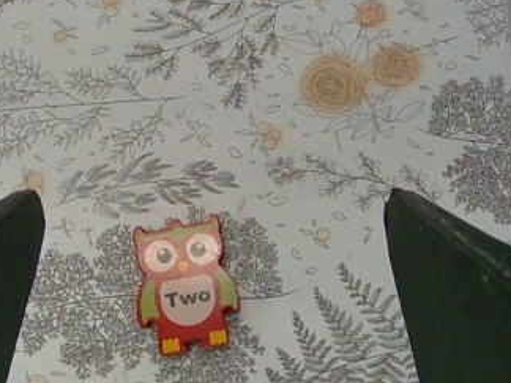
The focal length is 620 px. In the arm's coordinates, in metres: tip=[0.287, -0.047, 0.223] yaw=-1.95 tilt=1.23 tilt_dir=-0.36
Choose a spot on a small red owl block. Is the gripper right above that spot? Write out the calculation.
Small red owl block: at (188, 295)
Spot straight below the gripper: (241, 289)
Gap right in the image ≈ -0.028 m
Gap up in the image ≈ -0.003 m
Image right, in the arm's axes = (cos(yaw), sin(yaw)) = (cos(-1.95), sin(-1.95)) = (-0.370, -0.929)
Image up, in the arm's axes = (-sin(yaw), cos(yaw)) = (0.929, -0.370)
Move = gap right × image right + gap up × image up = -0.028 × (-0.370, -0.929) + (-0.003) × (0.929, -0.370) = (0.008, 0.027) m
Goal = tip + move = (0.287, -0.047) + (0.008, 0.027) = (0.295, -0.020) m
Length of the move = √(0.008² + 0.027²) = 0.028 m
Lined up (within 0.02 m)? 0.028 ≥ 0.02, so no
